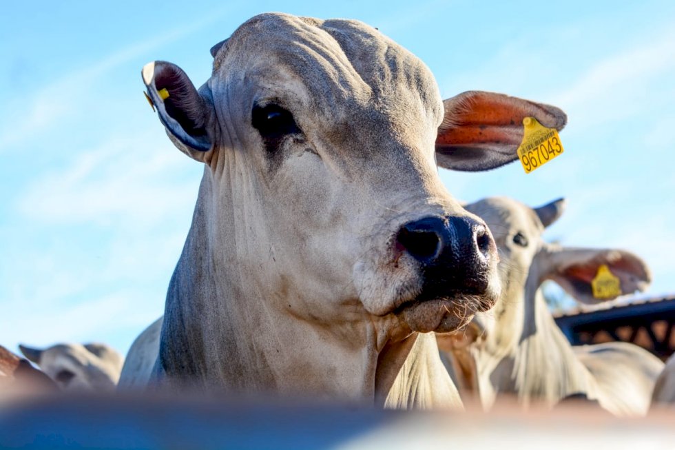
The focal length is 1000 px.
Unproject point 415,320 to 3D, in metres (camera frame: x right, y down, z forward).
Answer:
(0.25, 0.30, 3.16)

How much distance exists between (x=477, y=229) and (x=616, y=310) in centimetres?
1005

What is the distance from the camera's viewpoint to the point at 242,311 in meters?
3.92

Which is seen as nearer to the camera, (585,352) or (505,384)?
(505,384)

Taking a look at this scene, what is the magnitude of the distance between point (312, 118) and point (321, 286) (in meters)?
0.61

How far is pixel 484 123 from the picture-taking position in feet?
15.8

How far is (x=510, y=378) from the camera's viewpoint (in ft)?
24.0

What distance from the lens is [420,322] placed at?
10.3ft

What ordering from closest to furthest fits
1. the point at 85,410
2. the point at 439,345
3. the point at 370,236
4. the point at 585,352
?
the point at 85,410 → the point at 370,236 → the point at 439,345 → the point at 585,352

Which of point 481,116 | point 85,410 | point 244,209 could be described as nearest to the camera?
point 85,410

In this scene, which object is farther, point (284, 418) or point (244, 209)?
point (244, 209)

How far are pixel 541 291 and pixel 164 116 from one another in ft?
16.0

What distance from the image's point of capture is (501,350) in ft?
23.5

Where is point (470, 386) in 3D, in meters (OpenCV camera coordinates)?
(0.92, 1.11, 6.90)

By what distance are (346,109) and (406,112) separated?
0.23 metres

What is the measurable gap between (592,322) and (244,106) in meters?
9.83

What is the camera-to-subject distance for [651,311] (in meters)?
12.0

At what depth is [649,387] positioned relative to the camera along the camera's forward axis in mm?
8375

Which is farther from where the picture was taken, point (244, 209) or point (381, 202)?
point (244, 209)

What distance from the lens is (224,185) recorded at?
404cm

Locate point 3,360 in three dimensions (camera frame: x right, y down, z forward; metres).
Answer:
(-1.31, 0.53, 3.93)

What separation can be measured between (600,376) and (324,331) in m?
5.26

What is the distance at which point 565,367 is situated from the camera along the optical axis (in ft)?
24.6
